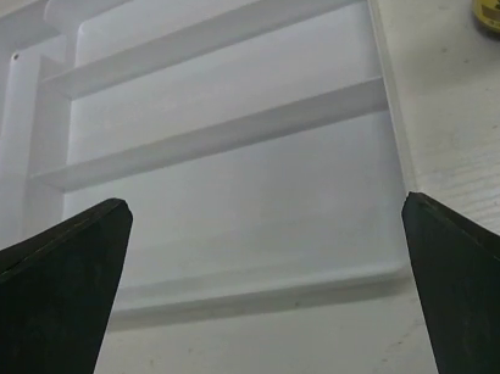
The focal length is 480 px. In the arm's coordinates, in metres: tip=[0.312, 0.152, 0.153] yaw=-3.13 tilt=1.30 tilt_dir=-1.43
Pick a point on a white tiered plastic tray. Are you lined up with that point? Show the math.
White tiered plastic tray: pixel (199, 84)
Going straight down, the gripper lands at: (377, 264)
Offset right in the picture ≈ -0.117 m
Offset up in the picture ≈ 0.138 m
Picture right, in the arm's axes = (cos(yaw), sin(yaw)) = (cos(-3.13), sin(-3.13)) = (-1.000, -0.012)
Picture up, in the arm's axes = (-sin(yaw), cos(yaw)) = (0.012, -1.000)
Move = offset right × picture right + offset up × picture up = -0.117 × (-1.000, -0.012) + 0.138 × (0.012, -1.000) = (0.119, -0.137) m
Target = tip + move = (0.312, 0.152) + (0.119, -0.137) = (0.431, 0.015) m
Distance to move = √(0.119² + (-0.137)²) = 0.181 m
Lined up (within 0.02 m)? 0.181 ≥ 0.02, so no
